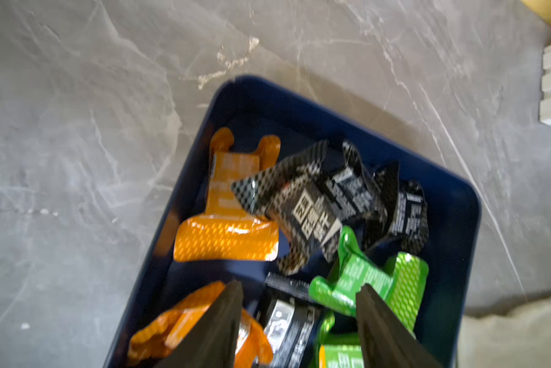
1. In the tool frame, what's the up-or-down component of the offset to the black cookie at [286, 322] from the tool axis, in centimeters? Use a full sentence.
In the wrist view, the vertical jog that puts the tool tip in line with the black cookie at [286, 322] is 6.1 centimeters down.
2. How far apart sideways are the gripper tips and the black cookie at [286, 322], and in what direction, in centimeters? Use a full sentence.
The lateral offset of the black cookie at [286, 322] from the gripper fingertips is 0.6 centimeters to the left.
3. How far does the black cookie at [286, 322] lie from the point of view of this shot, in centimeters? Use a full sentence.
From where the picture was taken, the black cookie at [286, 322] is about 14.4 centimeters away.
